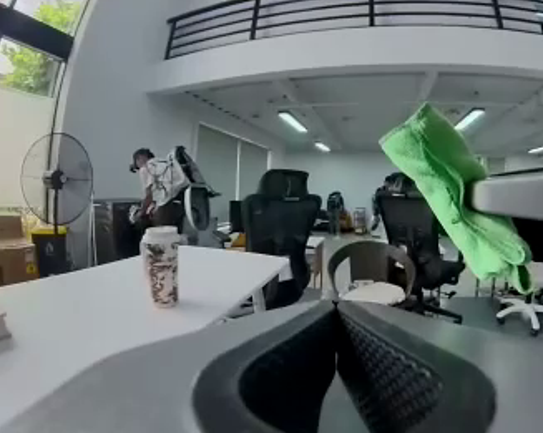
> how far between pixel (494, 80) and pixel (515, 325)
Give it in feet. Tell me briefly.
That's roughly 10.2 ft.
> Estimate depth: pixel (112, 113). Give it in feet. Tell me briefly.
Depth: 10.1 ft.
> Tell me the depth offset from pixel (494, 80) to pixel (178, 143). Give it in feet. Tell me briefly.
Pixel (178, 143) sits 6.9 ft further back.
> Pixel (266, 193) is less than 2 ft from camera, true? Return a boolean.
False
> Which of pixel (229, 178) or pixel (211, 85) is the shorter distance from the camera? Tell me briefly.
Pixel (211, 85) is closer.
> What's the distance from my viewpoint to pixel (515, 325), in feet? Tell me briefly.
Close to 4.3 ft.
